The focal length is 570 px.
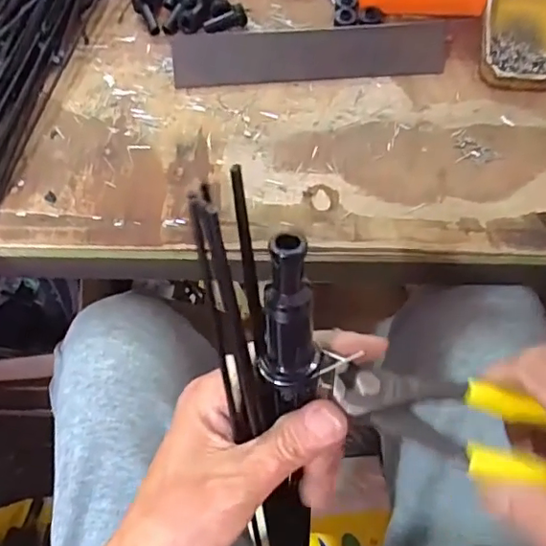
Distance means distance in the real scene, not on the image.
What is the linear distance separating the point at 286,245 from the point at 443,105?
305mm

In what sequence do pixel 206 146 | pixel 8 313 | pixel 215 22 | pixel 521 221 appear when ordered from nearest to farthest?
pixel 521 221 < pixel 206 146 < pixel 215 22 < pixel 8 313

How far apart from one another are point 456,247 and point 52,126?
32.0cm

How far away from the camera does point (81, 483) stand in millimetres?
395

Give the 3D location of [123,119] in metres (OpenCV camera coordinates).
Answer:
(-0.118, -0.121, 0.451)

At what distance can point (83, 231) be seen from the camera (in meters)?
0.407

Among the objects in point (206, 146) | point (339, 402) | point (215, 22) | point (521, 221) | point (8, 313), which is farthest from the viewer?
point (8, 313)

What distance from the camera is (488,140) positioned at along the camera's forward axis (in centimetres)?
43.2

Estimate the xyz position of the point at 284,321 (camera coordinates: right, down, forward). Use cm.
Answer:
(0.4, 1.8, 21.5)

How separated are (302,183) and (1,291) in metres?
0.746

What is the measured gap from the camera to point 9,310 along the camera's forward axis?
96.8 centimetres

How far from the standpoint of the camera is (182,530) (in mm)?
236

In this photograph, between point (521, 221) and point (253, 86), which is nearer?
point (521, 221)

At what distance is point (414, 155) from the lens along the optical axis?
431 mm

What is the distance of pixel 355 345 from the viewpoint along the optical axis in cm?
24.7

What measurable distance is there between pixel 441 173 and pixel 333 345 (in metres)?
0.226

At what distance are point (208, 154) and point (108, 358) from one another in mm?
169

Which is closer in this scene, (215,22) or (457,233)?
(457,233)

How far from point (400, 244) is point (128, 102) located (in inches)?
9.54

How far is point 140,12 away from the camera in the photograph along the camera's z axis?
1.622ft

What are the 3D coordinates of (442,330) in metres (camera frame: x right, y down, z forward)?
(0.126, 0.043, 0.425)

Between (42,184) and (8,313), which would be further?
(8,313)

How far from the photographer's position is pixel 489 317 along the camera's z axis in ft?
1.340
